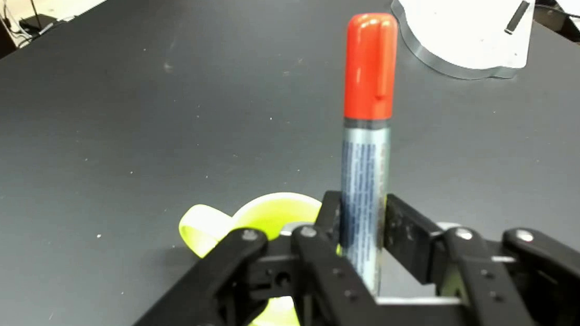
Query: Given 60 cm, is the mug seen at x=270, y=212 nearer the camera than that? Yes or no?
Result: yes
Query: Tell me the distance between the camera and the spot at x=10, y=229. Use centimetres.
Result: 30.4
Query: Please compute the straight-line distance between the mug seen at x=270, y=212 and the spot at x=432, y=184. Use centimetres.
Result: 21.6
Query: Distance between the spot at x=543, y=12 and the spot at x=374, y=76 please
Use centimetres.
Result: 75.3
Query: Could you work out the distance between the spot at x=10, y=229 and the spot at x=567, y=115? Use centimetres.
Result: 61.2
